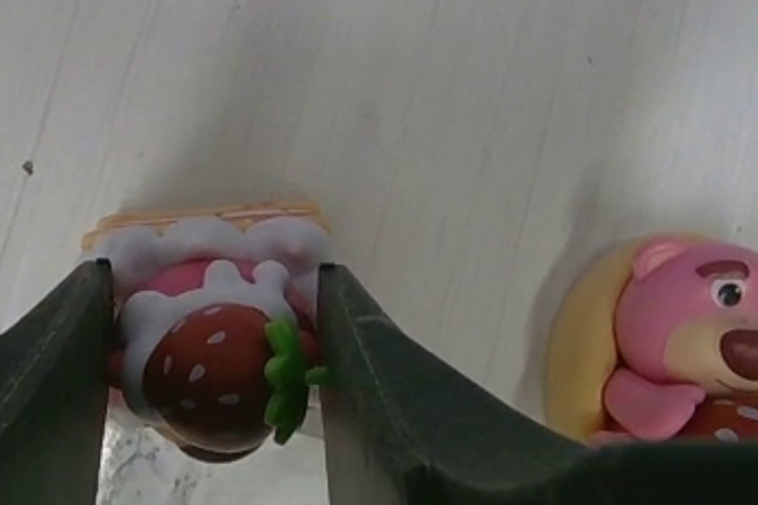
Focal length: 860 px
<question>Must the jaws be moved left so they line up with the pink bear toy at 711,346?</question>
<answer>no</answer>
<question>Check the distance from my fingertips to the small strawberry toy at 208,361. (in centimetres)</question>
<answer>Roughly 2.2 centimetres.</answer>
